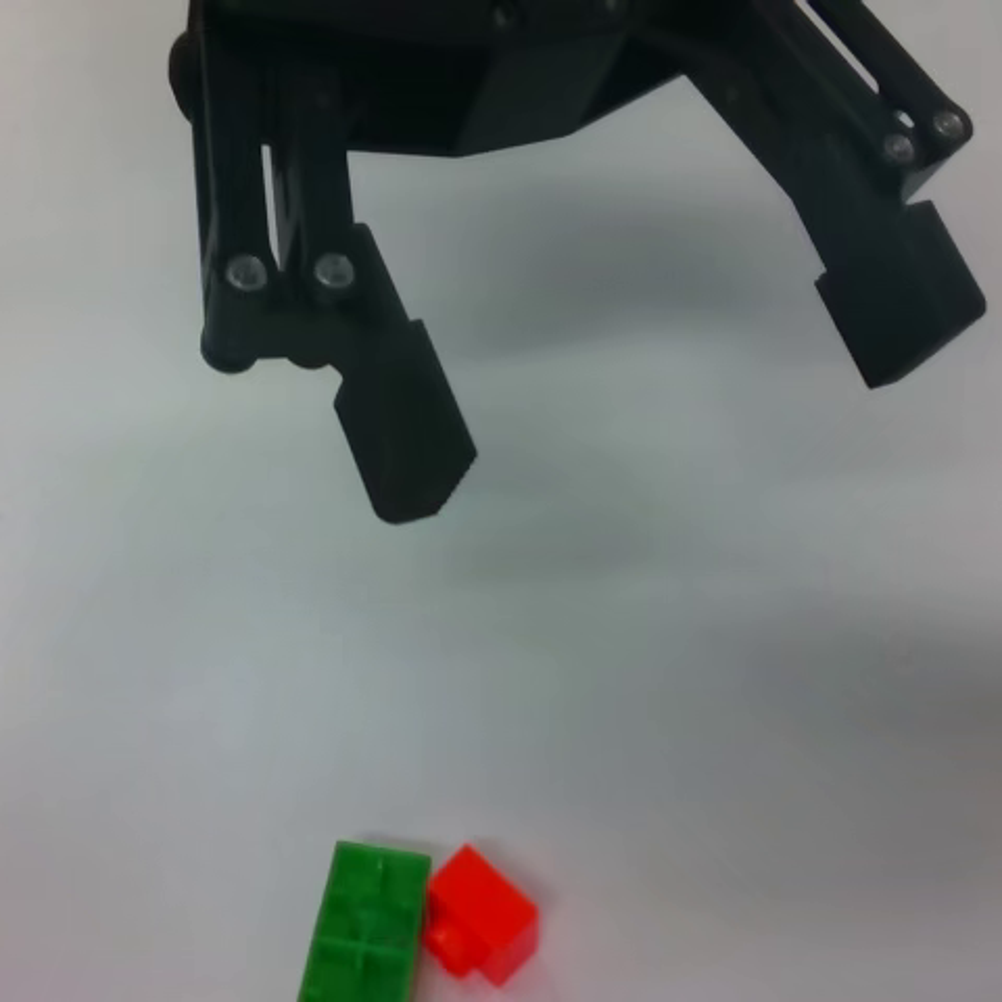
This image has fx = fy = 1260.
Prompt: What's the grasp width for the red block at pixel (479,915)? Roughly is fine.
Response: Approx. 2 cm

